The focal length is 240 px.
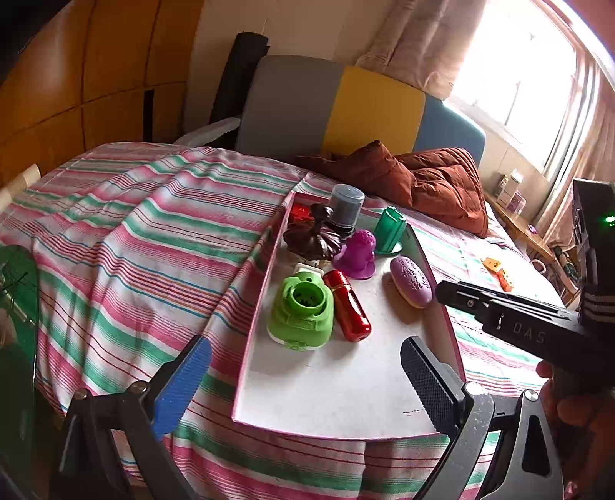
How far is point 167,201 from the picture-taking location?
310 mm

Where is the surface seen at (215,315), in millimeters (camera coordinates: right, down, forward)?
(-74, 38, 182)

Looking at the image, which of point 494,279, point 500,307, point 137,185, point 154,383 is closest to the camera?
point 154,383

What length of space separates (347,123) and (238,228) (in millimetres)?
823

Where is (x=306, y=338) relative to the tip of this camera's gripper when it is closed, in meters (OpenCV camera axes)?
(0.001, 0.017, 0.039)

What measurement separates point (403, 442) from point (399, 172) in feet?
1.51

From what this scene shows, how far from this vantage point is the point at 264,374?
167 mm

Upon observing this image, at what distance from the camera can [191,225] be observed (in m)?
0.28

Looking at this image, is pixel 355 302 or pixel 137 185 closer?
pixel 355 302

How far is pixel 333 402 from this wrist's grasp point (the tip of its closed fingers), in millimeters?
79

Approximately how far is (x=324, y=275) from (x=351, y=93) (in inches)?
36.81

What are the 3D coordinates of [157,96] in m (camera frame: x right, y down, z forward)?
(-0.746, -0.870, 0.777)

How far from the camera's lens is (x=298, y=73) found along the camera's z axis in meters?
0.76

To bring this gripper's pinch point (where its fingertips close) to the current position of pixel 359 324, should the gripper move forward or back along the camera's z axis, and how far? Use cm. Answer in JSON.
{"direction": "forward", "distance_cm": 6.6}

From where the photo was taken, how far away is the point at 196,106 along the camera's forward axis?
3.476 ft

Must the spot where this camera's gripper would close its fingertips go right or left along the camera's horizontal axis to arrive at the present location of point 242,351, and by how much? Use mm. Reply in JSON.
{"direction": "left", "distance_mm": 50}

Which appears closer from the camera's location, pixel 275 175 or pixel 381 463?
pixel 381 463

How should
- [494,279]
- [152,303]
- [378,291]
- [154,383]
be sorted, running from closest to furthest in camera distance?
1. [154,383]
2. [152,303]
3. [378,291]
4. [494,279]

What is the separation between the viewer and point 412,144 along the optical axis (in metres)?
0.84

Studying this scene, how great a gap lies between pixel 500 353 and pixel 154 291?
0.44 meters

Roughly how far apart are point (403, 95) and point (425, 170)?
1.665 ft

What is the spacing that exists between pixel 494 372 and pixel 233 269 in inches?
13.67

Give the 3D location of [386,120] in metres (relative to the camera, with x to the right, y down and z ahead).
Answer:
(0.343, -0.625, 0.812)

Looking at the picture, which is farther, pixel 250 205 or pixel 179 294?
pixel 250 205

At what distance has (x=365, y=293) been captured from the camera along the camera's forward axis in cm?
25.4

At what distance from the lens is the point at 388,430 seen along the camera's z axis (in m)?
0.15

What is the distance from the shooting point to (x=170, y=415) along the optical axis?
6.4 cm
